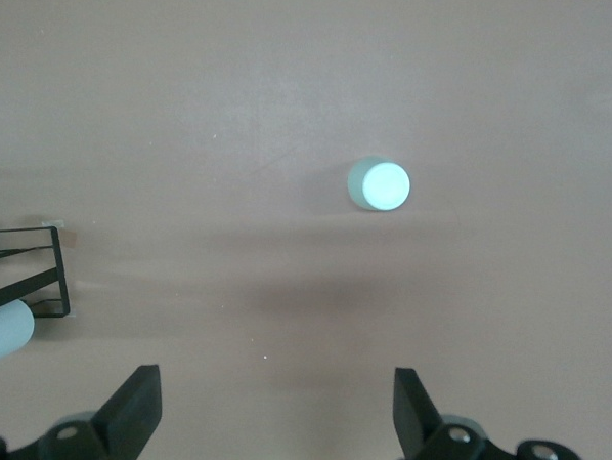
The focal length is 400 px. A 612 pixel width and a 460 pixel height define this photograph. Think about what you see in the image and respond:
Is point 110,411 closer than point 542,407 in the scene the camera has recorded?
Yes

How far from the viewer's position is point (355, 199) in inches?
21.12

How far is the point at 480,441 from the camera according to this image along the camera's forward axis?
10.2cm

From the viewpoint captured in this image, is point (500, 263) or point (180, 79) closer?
point (180, 79)

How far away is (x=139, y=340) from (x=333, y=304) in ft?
0.962

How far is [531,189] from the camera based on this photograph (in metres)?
0.557

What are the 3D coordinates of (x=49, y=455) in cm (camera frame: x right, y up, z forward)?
(-6.5, -5.7, 9.9)

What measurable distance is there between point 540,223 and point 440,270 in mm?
159

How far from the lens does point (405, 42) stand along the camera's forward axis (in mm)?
524

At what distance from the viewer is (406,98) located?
53.6 centimetres

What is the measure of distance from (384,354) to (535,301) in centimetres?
23.9

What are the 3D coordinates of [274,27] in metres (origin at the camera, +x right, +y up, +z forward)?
(-0.041, 0.266, 0.519)

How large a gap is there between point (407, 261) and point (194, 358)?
347 millimetres

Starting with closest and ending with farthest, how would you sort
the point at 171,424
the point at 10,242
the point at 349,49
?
the point at 349,49
the point at 10,242
the point at 171,424

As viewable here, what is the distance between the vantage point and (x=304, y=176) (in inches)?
21.71

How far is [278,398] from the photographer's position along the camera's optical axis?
605mm

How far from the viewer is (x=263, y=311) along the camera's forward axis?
58.2cm

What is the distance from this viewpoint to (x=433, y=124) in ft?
1.777

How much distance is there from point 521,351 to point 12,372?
2.537ft

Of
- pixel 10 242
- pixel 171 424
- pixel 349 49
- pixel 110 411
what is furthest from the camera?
pixel 171 424

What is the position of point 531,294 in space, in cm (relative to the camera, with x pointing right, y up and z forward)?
(33.6, -9.6, 58.3)

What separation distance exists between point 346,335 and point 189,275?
0.247 metres
